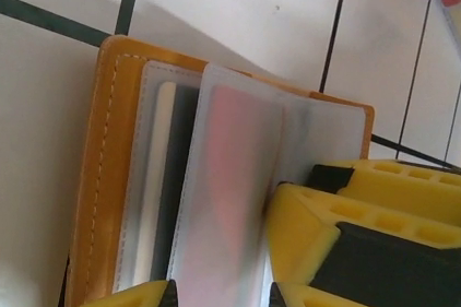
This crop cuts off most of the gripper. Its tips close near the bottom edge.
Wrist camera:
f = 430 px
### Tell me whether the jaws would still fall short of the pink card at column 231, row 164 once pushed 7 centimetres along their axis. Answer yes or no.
no

